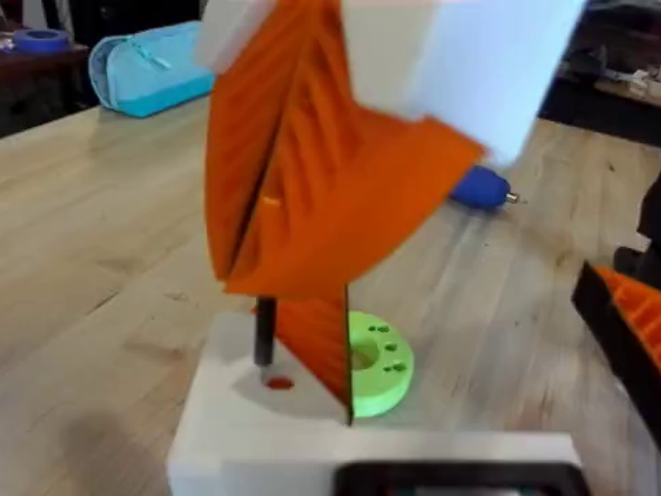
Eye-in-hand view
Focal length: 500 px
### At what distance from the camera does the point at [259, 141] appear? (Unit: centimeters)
Approximately 14.0 centimeters

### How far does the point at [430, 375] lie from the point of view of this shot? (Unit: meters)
Approximately 0.366 meters

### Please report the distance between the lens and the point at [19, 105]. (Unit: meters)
Approximately 2.437 meters

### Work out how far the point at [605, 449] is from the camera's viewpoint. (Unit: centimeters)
Approximately 32.5 centimeters

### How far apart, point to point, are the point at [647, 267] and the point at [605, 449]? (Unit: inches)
Approximately 5.9 inches

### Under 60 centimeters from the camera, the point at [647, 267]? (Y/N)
Y

